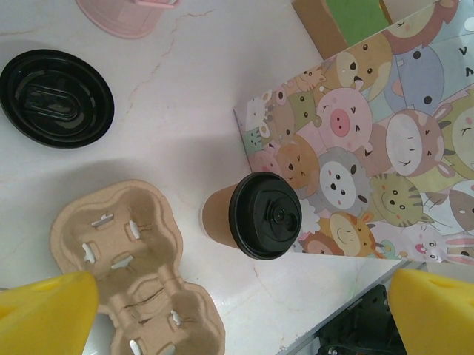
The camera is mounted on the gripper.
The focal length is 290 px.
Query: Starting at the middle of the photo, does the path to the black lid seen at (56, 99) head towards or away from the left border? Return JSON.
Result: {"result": "towards"}
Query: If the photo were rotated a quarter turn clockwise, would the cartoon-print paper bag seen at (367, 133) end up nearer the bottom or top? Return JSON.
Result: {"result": "bottom"}
